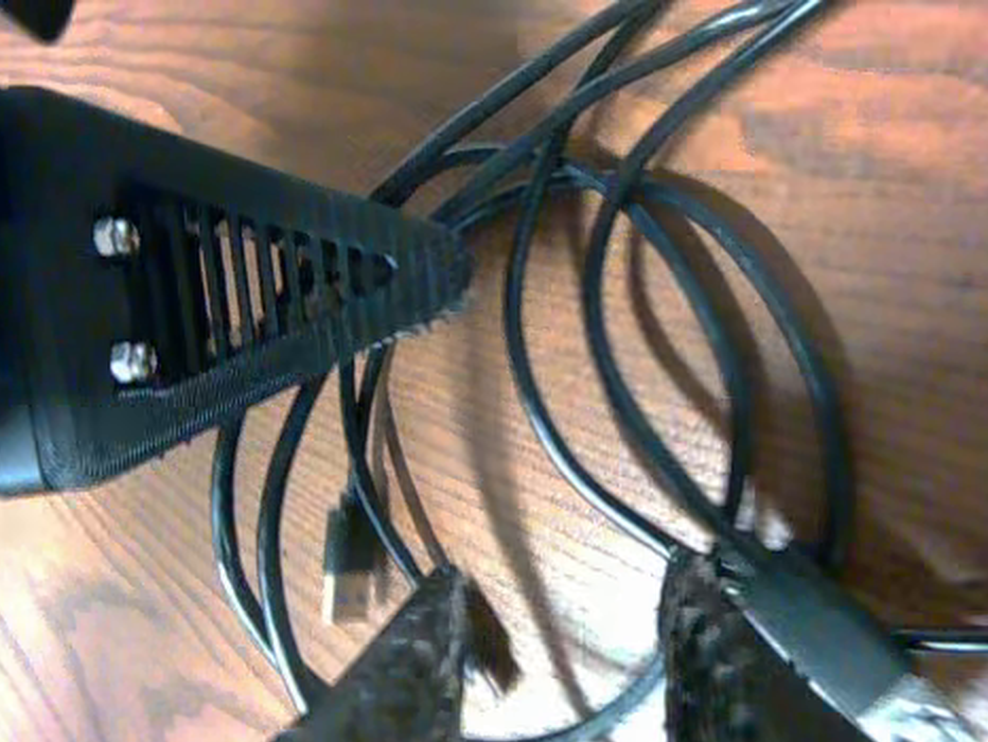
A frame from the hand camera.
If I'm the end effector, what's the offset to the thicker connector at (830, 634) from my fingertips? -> 5 centimeters right, then 2 centimeters down, then 2 centimeters forward
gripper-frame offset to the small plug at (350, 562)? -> 6 centimeters left, then 6 centimeters down, then 8 centimeters forward
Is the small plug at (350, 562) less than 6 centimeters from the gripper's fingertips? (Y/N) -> N
